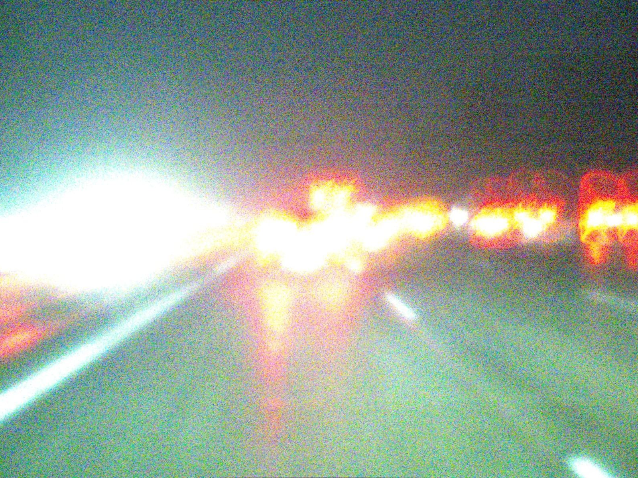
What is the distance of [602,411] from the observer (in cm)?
1070

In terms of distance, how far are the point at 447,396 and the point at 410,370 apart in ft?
6.07

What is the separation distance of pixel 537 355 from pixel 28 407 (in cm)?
570

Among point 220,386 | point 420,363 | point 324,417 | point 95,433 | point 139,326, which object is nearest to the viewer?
point 95,433

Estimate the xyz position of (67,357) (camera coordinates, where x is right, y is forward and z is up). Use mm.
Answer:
(-2567, 13941, -1204)

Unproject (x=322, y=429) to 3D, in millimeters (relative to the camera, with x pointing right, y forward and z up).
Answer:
(23, 9624, -1334)

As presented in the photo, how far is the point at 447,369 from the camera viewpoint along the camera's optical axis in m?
13.2

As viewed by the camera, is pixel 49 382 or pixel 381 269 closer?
pixel 49 382

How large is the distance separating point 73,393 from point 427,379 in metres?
3.20

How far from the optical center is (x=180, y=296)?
967 inches

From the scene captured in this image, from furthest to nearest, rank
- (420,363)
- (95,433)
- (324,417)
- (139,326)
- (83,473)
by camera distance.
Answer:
(139,326)
(420,363)
(324,417)
(95,433)
(83,473)

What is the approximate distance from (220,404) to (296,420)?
0.99m

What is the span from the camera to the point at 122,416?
10067 mm

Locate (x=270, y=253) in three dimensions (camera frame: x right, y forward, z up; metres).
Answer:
(-1.04, 29.14, -0.30)

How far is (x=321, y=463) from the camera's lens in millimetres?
8390

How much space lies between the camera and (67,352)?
1371 cm

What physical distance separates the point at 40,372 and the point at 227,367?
1.81 meters

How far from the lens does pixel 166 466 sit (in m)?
8.15

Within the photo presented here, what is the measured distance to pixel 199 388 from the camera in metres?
11.8

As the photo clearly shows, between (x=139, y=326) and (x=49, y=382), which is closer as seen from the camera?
(x=49, y=382)

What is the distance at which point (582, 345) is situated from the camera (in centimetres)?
1559

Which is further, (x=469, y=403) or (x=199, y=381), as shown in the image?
(x=199, y=381)

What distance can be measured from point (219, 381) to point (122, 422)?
2291mm
